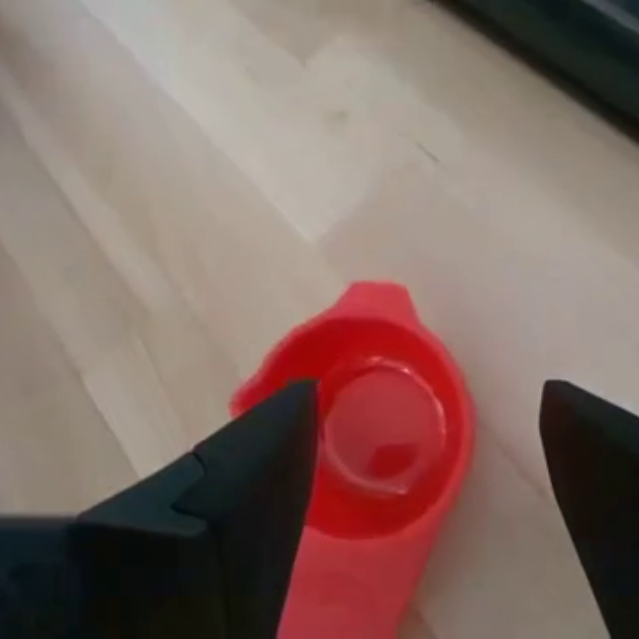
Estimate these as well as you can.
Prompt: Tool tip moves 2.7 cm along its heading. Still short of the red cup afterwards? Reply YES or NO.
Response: YES

